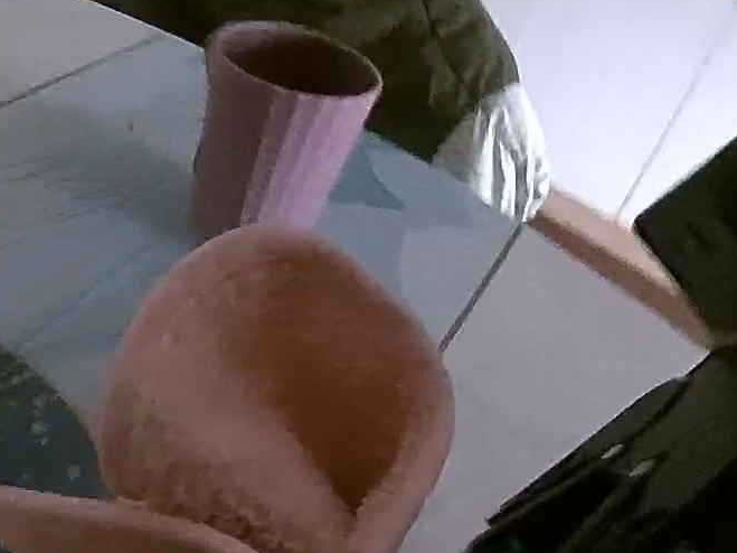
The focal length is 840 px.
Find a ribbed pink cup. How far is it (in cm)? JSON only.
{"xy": [281, 130], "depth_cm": 34.5}
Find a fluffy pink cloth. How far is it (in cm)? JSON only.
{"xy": [284, 415], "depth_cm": 13.2}
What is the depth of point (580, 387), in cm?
42.3
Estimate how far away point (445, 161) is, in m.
0.70
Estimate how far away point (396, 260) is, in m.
0.45
